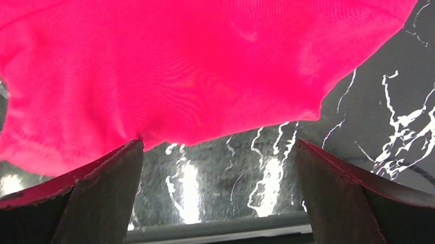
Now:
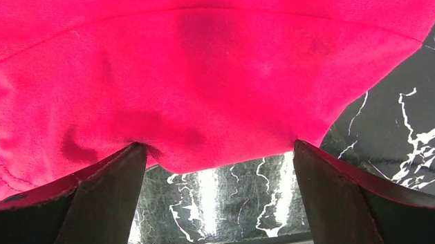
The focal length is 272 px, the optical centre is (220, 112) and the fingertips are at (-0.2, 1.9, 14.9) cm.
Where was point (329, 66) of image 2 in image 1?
[323, 40]
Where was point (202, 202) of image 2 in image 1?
[198, 176]
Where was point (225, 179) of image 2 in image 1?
[221, 152]
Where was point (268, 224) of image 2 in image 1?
[259, 202]
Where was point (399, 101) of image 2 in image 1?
[382, 83]
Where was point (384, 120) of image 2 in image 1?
[369, 101]
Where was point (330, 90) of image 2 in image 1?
[323, 65]
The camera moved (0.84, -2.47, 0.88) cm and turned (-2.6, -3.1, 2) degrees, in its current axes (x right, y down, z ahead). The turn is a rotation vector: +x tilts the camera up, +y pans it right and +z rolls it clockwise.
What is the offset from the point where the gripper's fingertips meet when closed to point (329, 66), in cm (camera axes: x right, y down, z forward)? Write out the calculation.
In image 1: (323, 40)
Lens distortion: small
Without the rotation = (323, 40) rotated by (2.6, 3.1, -2) degrees = (339, 21)
Disparity in y = 21 − 66 = -45 px
Pixels from centre = 21 − 112 = -91 px
Depth = (focal length × move down − pixels from centre × move ahead) / disparity = (272 × (-2.47) − (-91) × 0.88) / (-45) = (-671.84 − (-80.08)) / (-45) = -591.76 / (-45) = 13.2 cm
Right of the camera = (x − centre x) × depth / focal length = (329 − 220) × 13.2 / 272 = 5.3 cm
Down from the camera = (y − centre y) × depth / focal length = (66 − 112) × 13.2 / 272 = -2.2 cm
From the fingertips = (right, down, depth) − fingertips = (5.3, -2.2, 13.2) − (-0.2, 1.9, 14.9) = (5.5, -4.1, -1.7) cm
Between the fingers? no
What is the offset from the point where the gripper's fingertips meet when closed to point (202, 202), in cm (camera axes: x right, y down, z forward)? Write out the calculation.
In image 1: (198, 176)
Lens distortion: small
Without the rotation = (198, 176) rotated by (2.6, 3.1, -2) degrees = (215, 163)
Disparity in y = 163 − 202 = -39 px
Pixels from centre = 163 − 112 = 51 px
Depth = (focal length × move down − pixels from centre × move ahead) / disparity = (272 × (-2.47) − 51 × 0.88) / (-39) = (-671.84 − 44.88) / (-39) = -716.72 / (-39) = 18.4 cm
Right of the camera = (x − centre x) × depth / focal length = (202 − 220) × 18.4 / 272 = -1.2 cm
Down from the camera = (y − centre y) × depth / focal length = (202 − 112) × 18.4 / 272 = 6.1 cm
From the fingertips = (right, down, depth) − fingertips = (-1.2, 6.1, 18.4) − (-0.2, 1.9, 14.9) = (-1.0, 4.2, 3.5) cm
Between the fingers? no
